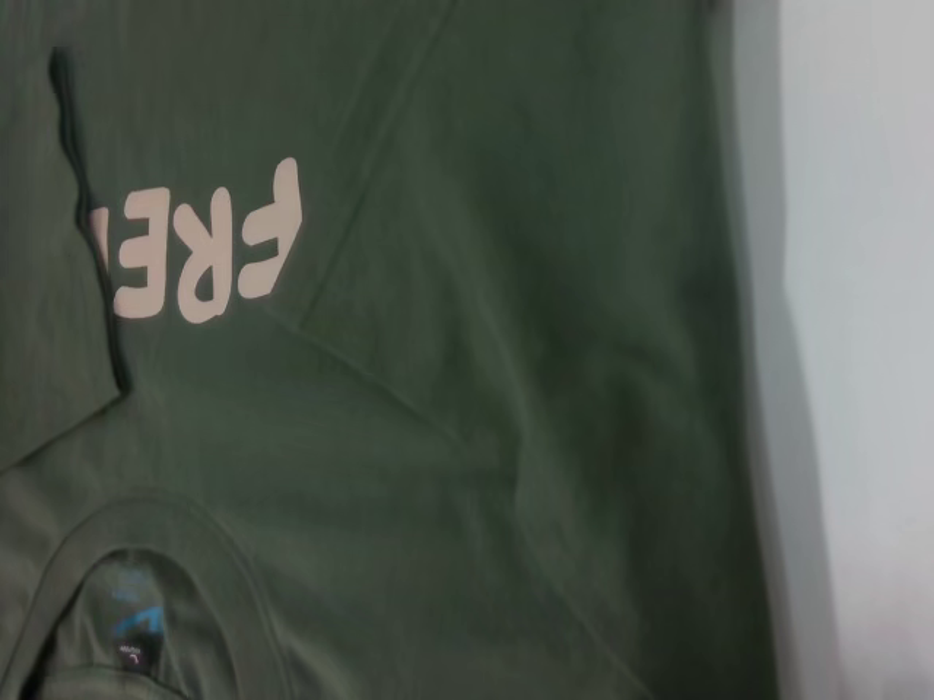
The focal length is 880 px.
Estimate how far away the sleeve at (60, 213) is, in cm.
41.3
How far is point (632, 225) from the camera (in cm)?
22.6
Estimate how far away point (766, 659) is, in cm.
19.9
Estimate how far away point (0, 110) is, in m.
0.44
